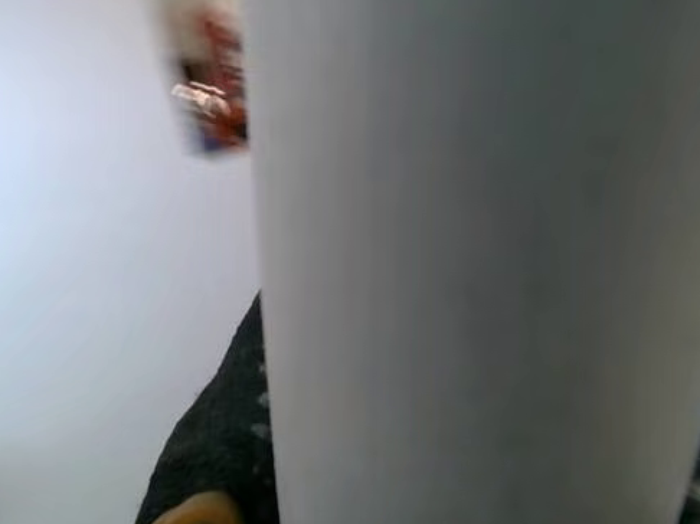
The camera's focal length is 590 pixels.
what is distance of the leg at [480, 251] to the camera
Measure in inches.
2.0 in from the camera.
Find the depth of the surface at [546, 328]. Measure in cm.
5.3 cm from the camera.
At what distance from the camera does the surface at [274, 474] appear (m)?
That's 0.065 m.
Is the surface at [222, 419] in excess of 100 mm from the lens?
No
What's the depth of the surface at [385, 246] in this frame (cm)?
Maybe 5.2 cm.
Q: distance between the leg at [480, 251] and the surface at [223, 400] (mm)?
36 mm or so.
